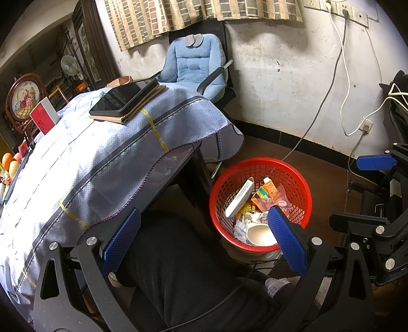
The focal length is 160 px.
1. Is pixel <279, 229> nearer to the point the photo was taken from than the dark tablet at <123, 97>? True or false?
true
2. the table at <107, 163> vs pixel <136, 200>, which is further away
pixel <136, 200>
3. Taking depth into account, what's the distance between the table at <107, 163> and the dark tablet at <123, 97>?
~10.1 cm
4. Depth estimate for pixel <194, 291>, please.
~15.9 cm
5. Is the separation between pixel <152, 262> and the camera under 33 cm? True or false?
true
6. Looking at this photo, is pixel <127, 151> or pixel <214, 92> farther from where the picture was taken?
pixel <214, 92>
